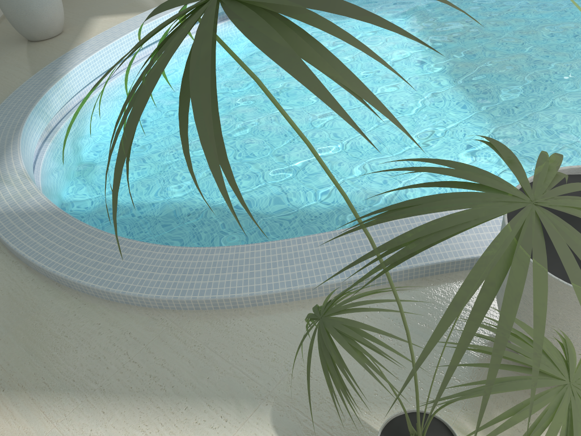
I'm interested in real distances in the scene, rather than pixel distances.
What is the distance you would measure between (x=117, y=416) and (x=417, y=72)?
3.75 meters

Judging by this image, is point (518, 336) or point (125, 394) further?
point (125, 394)

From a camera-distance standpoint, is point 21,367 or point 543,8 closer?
point 21,367

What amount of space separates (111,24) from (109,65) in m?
0.98

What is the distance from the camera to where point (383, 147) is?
370 centimetres

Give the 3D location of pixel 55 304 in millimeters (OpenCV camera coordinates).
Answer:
(-1181, 433, 2533)

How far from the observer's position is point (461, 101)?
13.3 ft

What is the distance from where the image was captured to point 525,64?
4405 millimetres

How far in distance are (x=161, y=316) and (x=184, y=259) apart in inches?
12.4

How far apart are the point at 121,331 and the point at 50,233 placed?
0.88m

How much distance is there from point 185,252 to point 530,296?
1639 mm

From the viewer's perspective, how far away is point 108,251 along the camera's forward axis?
2.67 m

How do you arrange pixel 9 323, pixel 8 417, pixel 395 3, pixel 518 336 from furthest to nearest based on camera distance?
pixel 395 3 > pixel 9 323 > pixel 8 417 > pixel 518 336

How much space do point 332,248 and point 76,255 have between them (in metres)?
1.36

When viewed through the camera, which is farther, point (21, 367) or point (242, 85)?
point (242, 85)

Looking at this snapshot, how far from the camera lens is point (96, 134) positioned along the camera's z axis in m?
4.36

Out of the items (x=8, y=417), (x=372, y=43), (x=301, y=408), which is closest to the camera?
(x=301, y=408)

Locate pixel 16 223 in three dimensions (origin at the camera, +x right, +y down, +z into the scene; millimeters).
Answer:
(-1604, 35, 2949)

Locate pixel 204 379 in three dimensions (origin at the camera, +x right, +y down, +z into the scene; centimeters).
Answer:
(-36, 67, 210)

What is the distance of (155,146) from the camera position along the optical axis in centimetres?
409

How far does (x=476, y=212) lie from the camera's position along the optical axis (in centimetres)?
64

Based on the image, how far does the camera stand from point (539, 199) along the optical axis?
637 millimetres

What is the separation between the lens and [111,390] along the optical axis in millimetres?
2113
